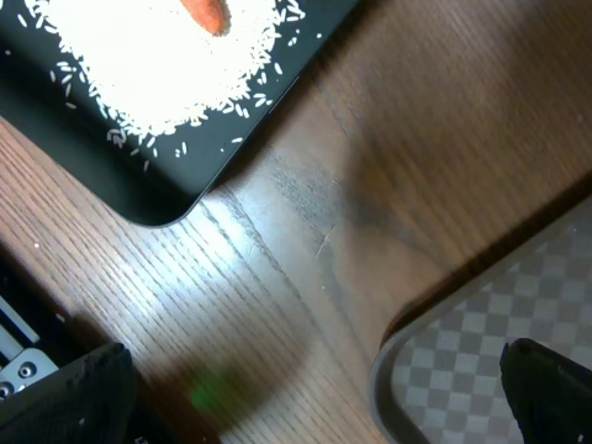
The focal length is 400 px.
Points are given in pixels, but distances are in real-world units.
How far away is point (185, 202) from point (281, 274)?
0.222 ft

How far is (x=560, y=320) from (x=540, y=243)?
0.045 metres

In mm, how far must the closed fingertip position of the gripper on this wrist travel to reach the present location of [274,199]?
139

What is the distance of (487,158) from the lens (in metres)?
0.208

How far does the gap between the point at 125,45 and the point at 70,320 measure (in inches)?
6.61

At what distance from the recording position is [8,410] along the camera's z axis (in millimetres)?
64

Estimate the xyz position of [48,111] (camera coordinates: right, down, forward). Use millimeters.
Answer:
(-134, -60, 222)

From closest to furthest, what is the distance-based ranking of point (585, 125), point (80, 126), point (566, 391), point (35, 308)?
1. point (566, 391)
2. point (585, 125)
3. point (80, 126)
4. point (35, 308)

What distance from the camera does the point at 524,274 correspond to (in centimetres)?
21.2

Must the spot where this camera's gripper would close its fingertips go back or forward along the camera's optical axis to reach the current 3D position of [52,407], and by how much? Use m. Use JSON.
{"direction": "back", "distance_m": 0.025}

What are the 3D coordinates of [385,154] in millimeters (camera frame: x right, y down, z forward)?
(48, -36, 214)

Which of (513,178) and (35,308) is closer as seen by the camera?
(513,178)

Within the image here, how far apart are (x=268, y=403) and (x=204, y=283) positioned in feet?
0.279

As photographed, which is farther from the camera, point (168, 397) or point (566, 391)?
point (168, 397)

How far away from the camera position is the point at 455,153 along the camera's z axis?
8.25 inches

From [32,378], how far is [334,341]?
17.2 cm

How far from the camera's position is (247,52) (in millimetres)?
209

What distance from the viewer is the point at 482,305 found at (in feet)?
0.714

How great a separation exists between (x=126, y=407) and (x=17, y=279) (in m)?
0.207

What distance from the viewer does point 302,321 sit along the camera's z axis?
23.5 centimetres

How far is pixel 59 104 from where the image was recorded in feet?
0.744

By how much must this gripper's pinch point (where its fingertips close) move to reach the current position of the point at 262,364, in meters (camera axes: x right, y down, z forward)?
(-0.024, 0.052, 0.148)

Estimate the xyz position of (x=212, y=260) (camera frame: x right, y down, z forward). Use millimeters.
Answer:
(-48, 23, 236)

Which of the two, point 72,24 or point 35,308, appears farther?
point 35,308

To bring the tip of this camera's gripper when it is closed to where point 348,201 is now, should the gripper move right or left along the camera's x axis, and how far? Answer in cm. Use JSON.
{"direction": "right", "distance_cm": 2.6}

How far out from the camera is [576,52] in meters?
0.194

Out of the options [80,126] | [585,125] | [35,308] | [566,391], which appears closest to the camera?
[566,391]
